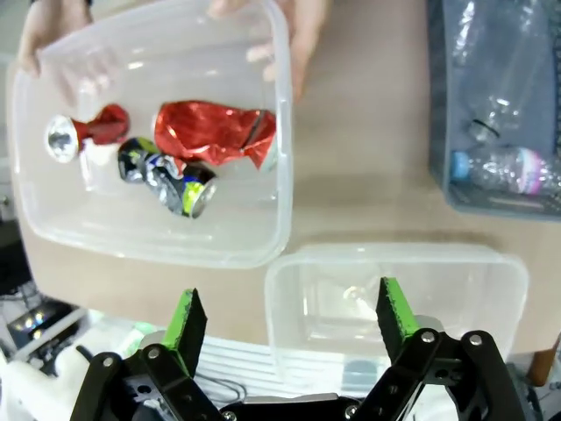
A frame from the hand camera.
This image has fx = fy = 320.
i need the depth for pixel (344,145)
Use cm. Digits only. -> 40
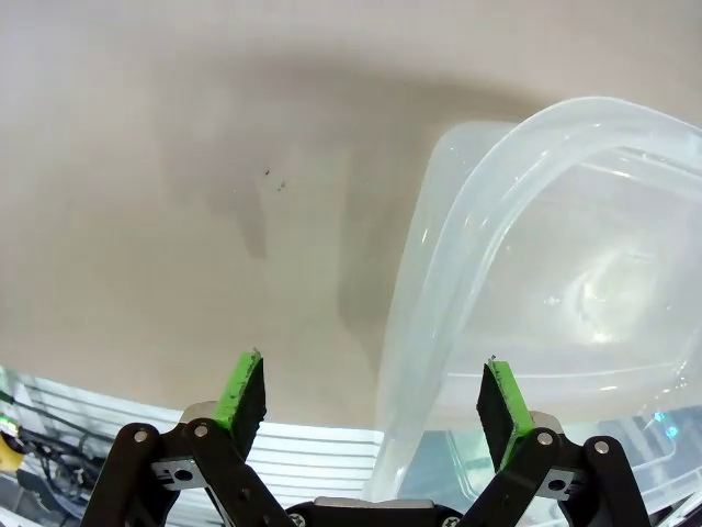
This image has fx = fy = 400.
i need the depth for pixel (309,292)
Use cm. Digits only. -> 19
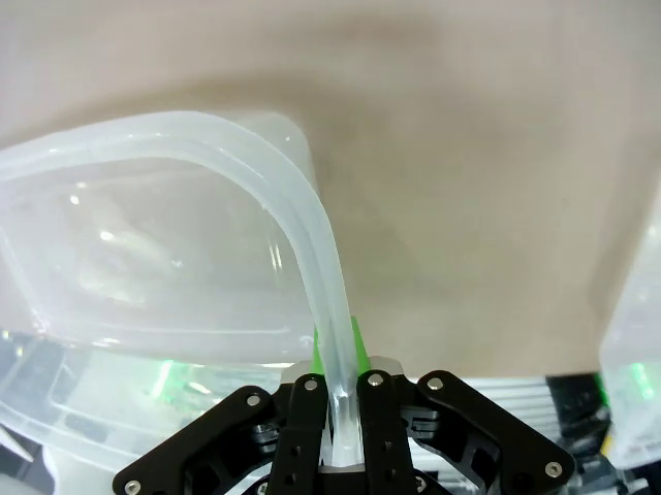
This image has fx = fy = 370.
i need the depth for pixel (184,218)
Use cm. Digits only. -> 19
